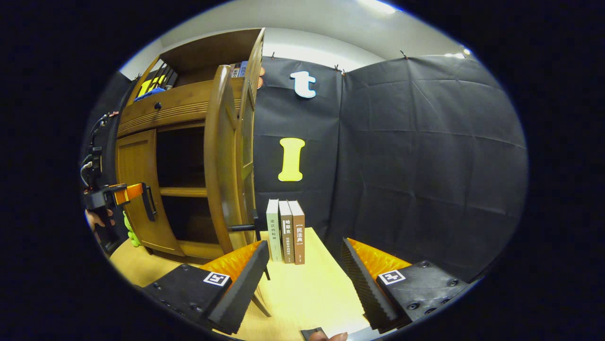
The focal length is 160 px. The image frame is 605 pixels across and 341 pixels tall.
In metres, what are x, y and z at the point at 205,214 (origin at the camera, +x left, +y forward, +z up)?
(0.562, 0.707, -0.260)

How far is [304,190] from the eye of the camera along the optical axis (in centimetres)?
114.1

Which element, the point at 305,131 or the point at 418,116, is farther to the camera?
the point at 305,131

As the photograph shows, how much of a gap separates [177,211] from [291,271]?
0.73 metres

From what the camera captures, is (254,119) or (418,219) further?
(254,119)

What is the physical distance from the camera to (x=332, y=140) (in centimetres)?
115.9

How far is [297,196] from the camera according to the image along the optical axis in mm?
1129

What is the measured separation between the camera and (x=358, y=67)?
1151mm

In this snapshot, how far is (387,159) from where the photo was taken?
813mm

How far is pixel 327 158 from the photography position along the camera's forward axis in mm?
1170

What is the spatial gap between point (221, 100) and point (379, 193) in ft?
3.17

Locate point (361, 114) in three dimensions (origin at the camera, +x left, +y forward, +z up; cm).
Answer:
(-41.4, 96.7, 48.6)

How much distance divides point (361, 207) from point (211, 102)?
107.3 centimetres

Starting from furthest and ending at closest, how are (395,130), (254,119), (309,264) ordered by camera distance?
1. (254,119)
2. (395,130)
3. (309,264)

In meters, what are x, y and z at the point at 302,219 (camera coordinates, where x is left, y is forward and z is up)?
(0.005, 0.518, -0.181)

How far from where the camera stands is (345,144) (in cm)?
112.1

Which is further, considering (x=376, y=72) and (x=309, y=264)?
(x=376, y=72)

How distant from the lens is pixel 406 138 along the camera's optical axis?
2.261ft

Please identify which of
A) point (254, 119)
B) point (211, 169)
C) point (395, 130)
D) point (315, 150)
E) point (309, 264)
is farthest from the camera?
point (315, 150)

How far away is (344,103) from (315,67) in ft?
1.54

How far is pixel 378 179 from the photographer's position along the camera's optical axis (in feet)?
2.87

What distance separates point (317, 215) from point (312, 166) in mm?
464

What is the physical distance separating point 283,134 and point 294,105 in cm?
25.8
